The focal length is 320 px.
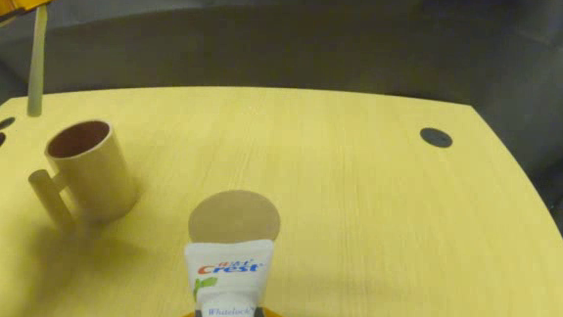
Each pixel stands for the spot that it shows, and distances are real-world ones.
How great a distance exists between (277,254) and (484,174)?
1.027 feet

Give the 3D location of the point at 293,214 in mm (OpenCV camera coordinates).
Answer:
(13, 64, 311)

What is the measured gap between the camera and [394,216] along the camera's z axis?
311mm

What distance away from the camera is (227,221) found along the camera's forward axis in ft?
0.99

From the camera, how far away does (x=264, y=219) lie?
0.30 metres

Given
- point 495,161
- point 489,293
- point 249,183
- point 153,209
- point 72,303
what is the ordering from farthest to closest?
point 495,161 > point 249,183 > point 153,209 > point 489,293 > point 72,303

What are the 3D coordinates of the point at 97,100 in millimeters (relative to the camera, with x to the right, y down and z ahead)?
(-352, -136, 526)

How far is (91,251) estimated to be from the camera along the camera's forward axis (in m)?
0.26

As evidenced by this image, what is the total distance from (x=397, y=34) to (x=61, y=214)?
1.756 ft

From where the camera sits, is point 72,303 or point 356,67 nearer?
point 72,303

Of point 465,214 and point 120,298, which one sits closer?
point 120,298

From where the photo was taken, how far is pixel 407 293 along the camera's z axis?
9.32 inches

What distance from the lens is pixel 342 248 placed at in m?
0.28

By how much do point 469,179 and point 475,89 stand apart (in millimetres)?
252

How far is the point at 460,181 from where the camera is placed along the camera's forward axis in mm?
357

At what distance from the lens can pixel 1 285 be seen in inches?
7.91

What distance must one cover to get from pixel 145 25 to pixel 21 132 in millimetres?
326

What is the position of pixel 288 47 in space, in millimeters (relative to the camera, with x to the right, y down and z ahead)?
(16, -208, 491)

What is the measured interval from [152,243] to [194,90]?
361 mm

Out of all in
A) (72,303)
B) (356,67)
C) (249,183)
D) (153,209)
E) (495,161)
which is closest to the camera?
(72,303)

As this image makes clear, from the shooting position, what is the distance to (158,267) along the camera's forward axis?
0.25 metres

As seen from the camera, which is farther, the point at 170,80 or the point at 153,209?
the point at 170,80

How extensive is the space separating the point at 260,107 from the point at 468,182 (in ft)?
1.09
